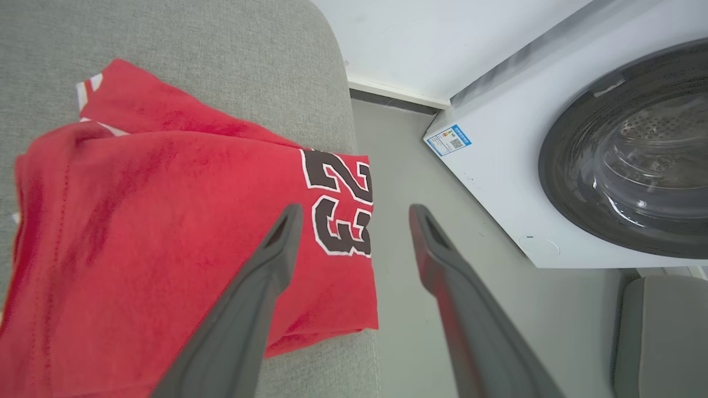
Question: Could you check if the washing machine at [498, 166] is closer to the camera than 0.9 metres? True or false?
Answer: True.

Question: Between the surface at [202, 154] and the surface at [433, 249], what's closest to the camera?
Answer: The surface at [433, 249].

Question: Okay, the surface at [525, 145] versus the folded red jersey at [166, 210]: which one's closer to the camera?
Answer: The folded red jersey at [166, 210].

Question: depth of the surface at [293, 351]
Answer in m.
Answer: Approximately 0.187 metres.

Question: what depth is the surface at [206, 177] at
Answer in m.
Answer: Approximately 0.165 metres.

